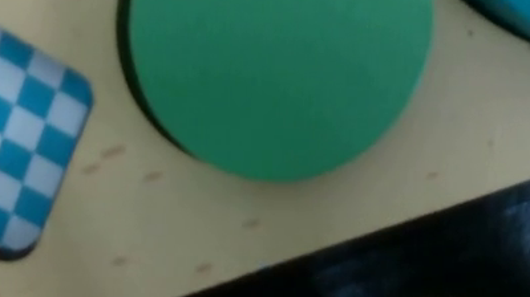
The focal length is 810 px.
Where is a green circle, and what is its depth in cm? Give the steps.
Position in the image: (280, 8)
Edges: (124, 37), (429, 37)
Size in pixels = 429 - 124 = 305 px
Physical size ~ 3.4 cm
Depth = focal length * physical size / size in pixels = 810 * 3.4 / 305 = 9.0 cm
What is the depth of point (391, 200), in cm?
10.2
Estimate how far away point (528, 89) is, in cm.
9.9
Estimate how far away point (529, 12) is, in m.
0.091
